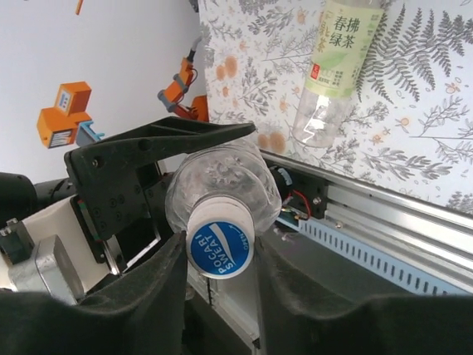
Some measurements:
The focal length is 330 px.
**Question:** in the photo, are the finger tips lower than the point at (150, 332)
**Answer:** no

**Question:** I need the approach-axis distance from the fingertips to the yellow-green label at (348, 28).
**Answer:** 28.7 centimetres

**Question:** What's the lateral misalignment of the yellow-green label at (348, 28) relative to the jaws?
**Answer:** 13.4 centimetres right

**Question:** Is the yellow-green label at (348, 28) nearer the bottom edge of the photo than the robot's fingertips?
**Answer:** no

